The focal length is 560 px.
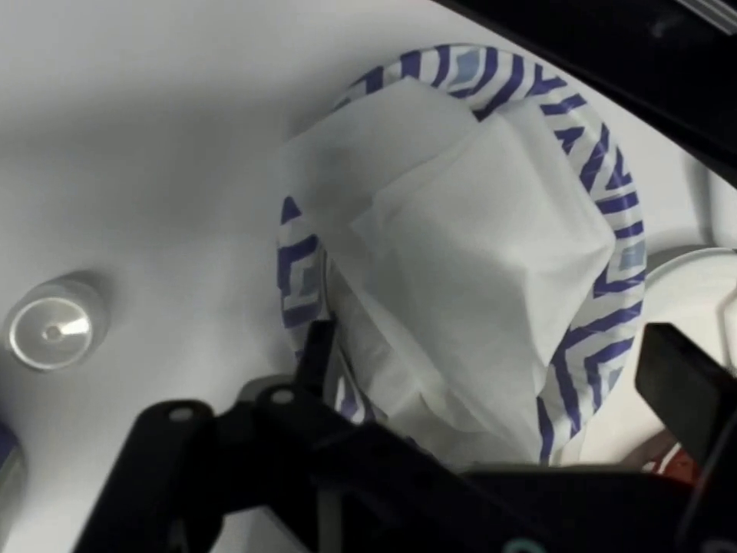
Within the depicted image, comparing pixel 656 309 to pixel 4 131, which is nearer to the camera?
pixel 4 131

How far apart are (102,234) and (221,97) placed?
0.06m

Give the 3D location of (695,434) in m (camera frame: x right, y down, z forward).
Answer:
(0.077, 0.037, 0.131)

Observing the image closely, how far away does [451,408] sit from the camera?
17.2 centimetres

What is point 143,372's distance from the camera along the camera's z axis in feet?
0.58

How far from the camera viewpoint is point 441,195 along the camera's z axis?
0.588 feet

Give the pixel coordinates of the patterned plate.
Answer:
(604, 337)

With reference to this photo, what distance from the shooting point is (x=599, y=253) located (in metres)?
0.21

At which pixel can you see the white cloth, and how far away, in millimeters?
[478, 222], 186 millimeters

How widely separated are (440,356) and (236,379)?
0.07 metres

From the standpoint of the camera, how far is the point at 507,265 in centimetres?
19.3

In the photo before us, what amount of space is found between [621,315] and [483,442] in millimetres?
83

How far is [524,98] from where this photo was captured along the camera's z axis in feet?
0.64

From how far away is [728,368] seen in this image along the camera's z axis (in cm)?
29.1

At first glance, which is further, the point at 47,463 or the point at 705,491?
the point at 47,463

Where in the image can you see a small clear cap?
(55, 326)

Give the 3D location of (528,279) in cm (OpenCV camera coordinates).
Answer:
(5.7, 0.1, 19.8)

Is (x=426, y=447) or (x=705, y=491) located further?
(x=426, y=447)

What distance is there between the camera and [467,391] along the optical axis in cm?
17.0

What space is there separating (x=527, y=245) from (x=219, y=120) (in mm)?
111
